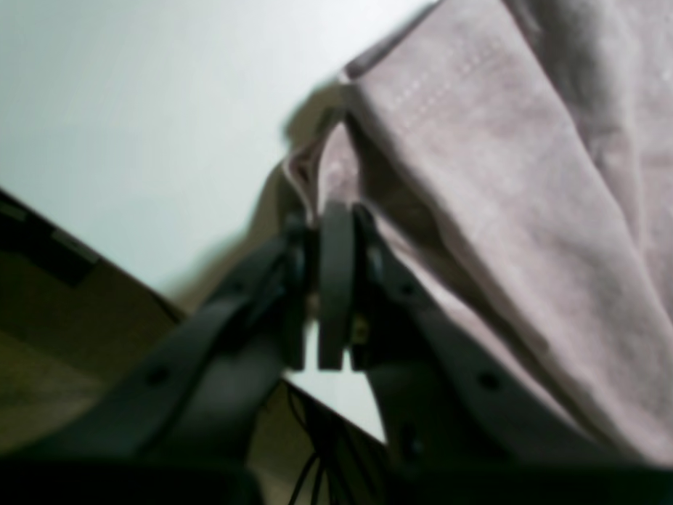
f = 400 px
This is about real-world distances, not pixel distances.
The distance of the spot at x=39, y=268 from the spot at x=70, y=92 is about eighty centimetres.
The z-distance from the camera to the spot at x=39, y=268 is seventy-three centimetres.
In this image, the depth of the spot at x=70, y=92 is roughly ten centimetres.
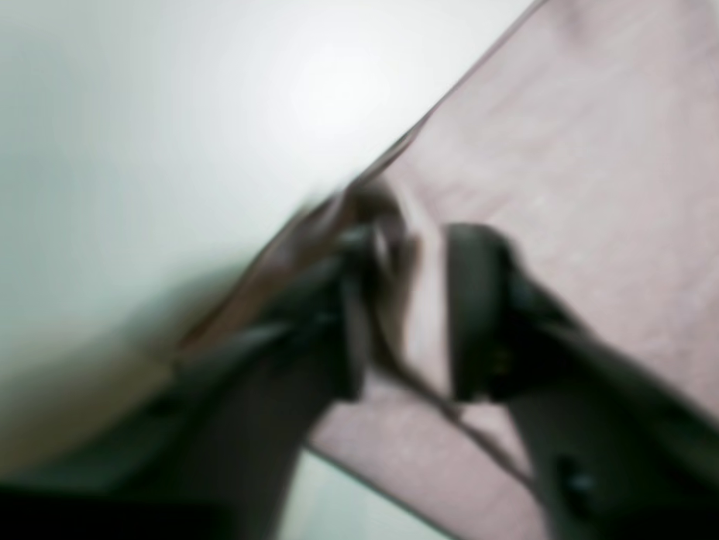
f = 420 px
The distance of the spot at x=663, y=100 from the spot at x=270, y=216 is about twenty-four centimetres.
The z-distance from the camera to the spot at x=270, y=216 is sixteen centimetres.
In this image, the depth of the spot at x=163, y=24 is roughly fourteen centimetres.
